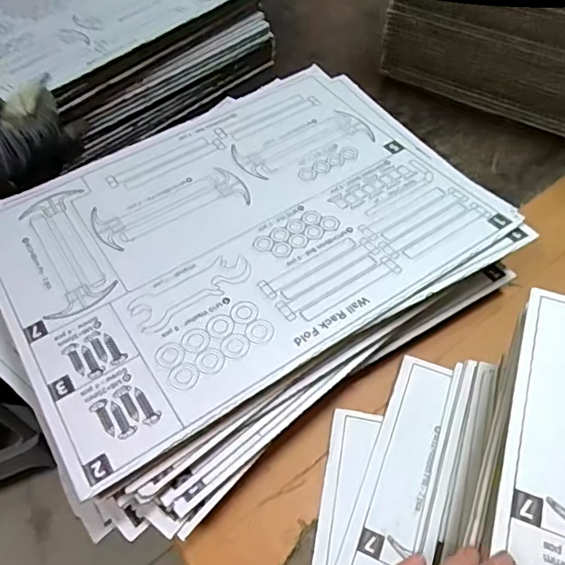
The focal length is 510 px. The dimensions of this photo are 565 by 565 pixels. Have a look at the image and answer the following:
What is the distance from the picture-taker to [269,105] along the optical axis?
532 mm

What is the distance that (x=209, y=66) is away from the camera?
64.1 centimetres

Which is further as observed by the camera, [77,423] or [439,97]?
[439,97]

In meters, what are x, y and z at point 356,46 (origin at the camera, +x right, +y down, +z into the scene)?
(0.105, -0.336, 0.730)

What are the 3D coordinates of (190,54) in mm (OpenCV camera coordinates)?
(-115, -283, 627)

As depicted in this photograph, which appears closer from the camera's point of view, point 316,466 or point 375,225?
point 316,466

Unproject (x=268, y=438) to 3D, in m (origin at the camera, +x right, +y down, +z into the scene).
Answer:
(-0.010, 0.107, 0.349)

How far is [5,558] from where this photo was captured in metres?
1.035

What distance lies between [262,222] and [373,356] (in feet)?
0.464

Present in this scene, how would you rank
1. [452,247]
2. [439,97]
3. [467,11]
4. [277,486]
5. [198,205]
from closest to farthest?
1. [277,486]
2. [452,247]
3. [198,205]
4. [467,11]
5. [439,97]

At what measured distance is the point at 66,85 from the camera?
502 mm

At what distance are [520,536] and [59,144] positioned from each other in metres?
0.495

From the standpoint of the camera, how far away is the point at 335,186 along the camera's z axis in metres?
0.456

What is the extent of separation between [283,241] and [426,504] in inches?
8.51

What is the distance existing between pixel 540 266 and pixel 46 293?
0.427 meters

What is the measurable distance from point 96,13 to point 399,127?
0.405 meters

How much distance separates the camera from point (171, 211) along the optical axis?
44.2 centimetres

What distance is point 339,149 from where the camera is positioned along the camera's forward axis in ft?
1.595

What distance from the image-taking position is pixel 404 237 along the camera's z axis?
41.5cm

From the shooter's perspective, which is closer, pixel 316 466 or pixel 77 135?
pixel 316 466

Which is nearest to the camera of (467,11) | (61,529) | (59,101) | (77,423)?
(77,423)

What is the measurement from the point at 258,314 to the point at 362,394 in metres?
0.108

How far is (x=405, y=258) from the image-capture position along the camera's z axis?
1.314 ft
